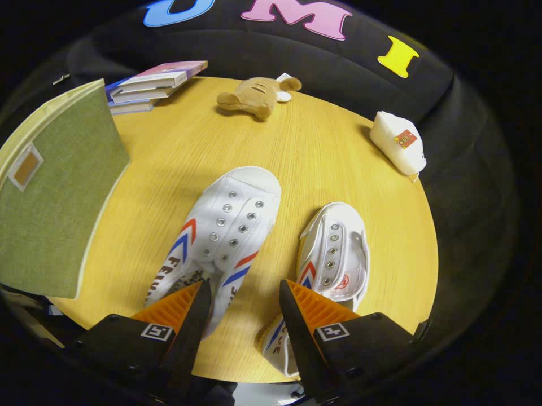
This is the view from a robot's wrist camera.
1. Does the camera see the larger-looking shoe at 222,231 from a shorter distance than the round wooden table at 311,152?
Yep
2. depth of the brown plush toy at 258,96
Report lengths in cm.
31.6 cm
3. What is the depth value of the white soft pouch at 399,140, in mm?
325 mm
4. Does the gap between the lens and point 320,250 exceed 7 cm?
Yep
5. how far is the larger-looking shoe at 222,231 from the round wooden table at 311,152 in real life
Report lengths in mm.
252 mm
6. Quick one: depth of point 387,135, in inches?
14.2 in
